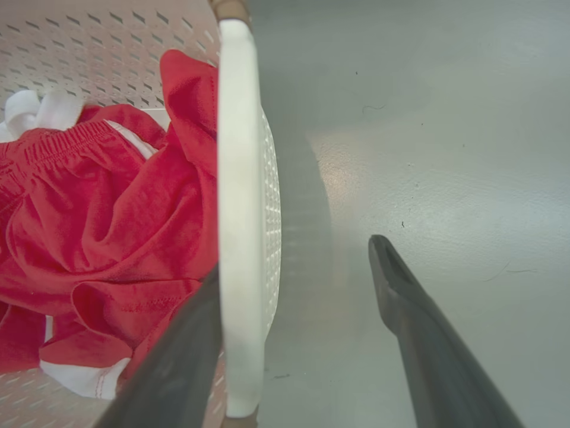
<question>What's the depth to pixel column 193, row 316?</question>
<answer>79 millimeters</answer>
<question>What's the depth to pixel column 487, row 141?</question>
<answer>211 millimeters</answer>
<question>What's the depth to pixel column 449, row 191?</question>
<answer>213 millimeters</answer>
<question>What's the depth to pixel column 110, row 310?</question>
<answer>185 millimeters</answer>
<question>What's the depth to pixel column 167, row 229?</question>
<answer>186 millimeters</answer>
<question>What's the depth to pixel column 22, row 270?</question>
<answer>218 millimeters</answer>
